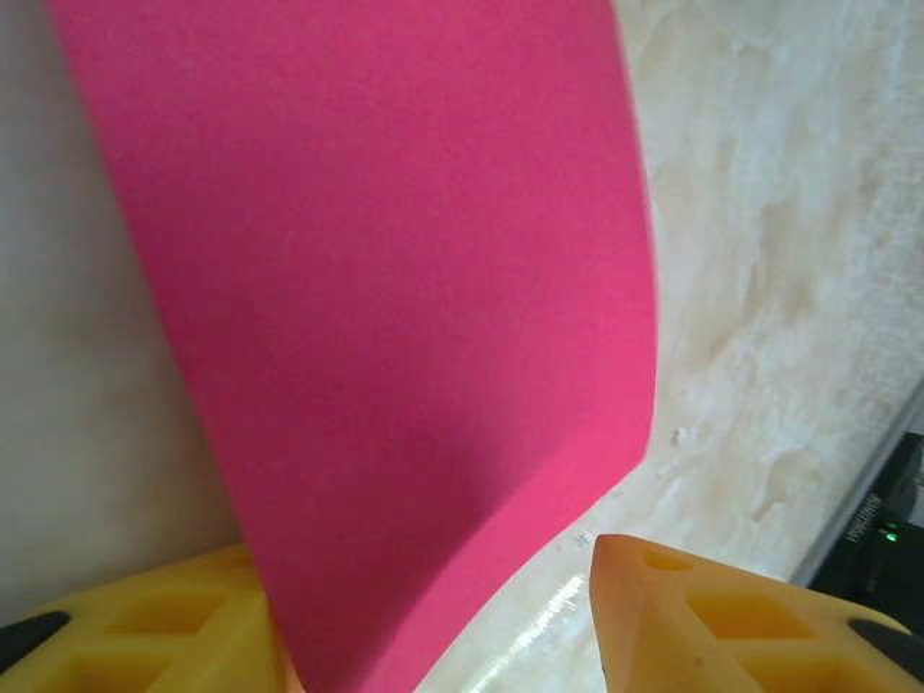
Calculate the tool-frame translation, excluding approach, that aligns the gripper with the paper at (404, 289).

0.3 in to the left, 1.6 in up.

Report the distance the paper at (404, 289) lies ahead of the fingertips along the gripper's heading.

About 0.7 in.

